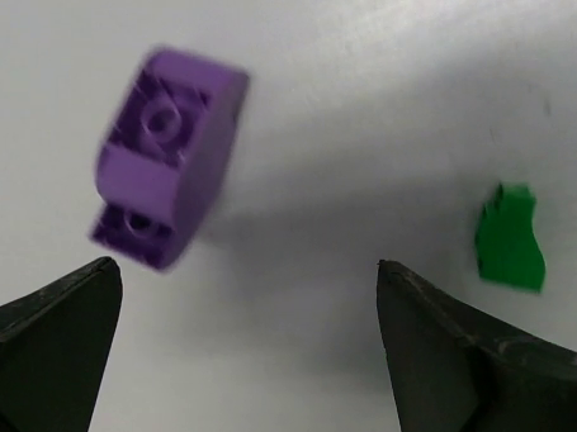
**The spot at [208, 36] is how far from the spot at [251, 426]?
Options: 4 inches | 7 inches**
7 inches

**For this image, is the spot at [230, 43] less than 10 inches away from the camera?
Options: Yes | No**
Yes

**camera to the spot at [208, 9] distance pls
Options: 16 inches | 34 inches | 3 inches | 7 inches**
7 inches

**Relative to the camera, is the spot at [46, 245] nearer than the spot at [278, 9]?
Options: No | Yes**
No

